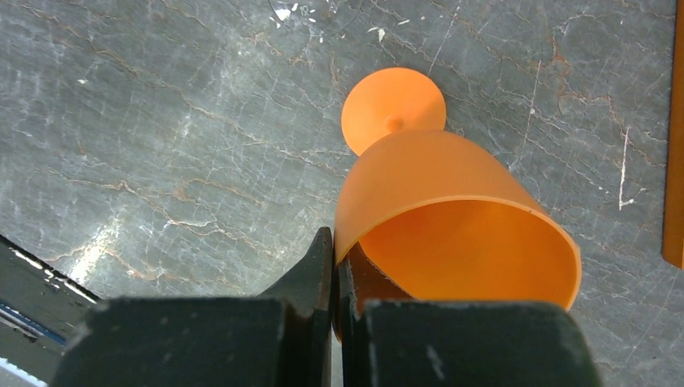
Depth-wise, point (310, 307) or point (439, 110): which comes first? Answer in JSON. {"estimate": "point (310, 307)"}
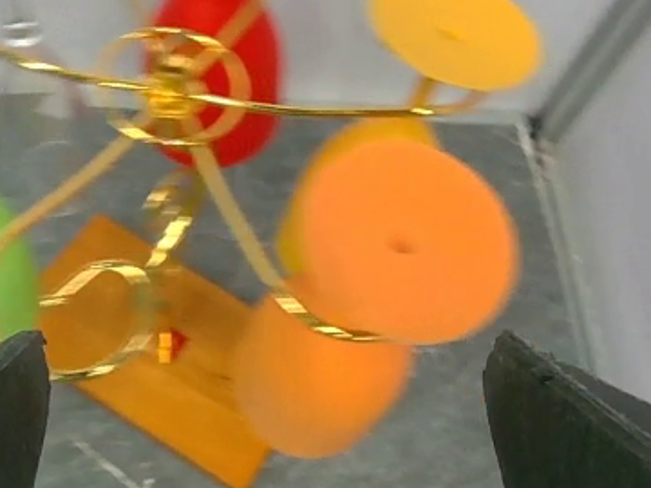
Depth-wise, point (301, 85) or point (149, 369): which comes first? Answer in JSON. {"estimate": "point (149, 369)"}
